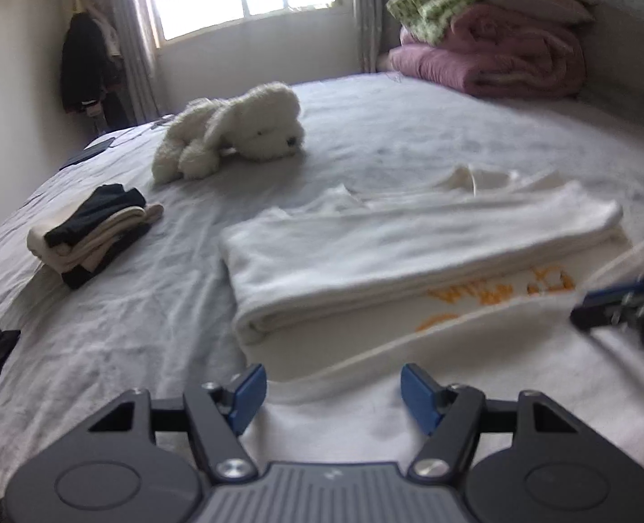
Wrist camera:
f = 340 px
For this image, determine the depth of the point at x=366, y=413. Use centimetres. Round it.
Somewhere near 15 cm.
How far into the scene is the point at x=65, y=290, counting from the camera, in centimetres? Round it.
29 cm, roughly.
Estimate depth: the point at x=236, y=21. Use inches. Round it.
The camera is 74 in from the point at x=236, y=21.
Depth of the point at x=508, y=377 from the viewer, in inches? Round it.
Somewhere near 6 in.
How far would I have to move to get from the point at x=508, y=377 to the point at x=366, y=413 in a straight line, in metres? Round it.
My estimate is 0.08 m.
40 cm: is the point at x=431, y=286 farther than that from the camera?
no
